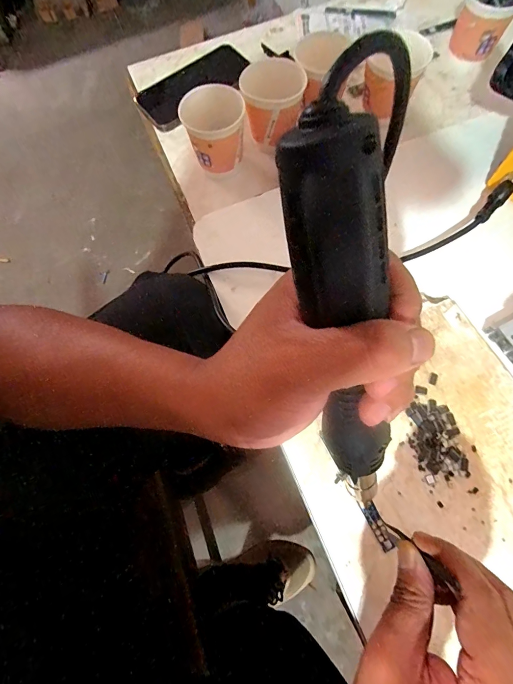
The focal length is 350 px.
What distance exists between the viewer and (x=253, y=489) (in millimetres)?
912

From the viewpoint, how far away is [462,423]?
0.999 feet

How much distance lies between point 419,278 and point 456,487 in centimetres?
19.4

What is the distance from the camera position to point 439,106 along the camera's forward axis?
45.6cm

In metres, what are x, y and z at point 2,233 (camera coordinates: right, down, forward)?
(-0.913, -0.391, 1.264)

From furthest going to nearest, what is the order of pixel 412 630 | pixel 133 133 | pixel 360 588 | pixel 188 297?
pixel 133 133, pixel 188 297, pixel 360 588, pixel 412 630

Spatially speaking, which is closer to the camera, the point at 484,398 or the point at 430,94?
the point at 484,398

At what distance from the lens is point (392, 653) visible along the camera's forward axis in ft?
0.587

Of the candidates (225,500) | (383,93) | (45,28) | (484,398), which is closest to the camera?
(484,398)

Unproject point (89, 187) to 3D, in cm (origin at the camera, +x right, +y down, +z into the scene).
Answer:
(-61.9, -57.1, 130.2)

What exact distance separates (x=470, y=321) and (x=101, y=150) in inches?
56.25

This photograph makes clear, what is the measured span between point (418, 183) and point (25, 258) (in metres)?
1.302

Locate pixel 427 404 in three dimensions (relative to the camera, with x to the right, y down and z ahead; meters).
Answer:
(0.150, 0.055, 0.309)

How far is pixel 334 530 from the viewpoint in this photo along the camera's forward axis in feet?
0.922

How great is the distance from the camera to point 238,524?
0.904 metres

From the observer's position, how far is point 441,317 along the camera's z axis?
0.337 metres

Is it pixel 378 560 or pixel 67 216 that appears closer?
pixel 378 560

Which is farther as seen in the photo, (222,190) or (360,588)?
(222,190)

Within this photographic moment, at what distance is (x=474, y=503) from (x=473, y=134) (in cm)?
41.4

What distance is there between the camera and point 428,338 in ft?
0.477

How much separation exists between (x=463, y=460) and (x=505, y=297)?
0.567 ft

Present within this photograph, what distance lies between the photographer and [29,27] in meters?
1.680

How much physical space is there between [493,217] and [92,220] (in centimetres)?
122.4
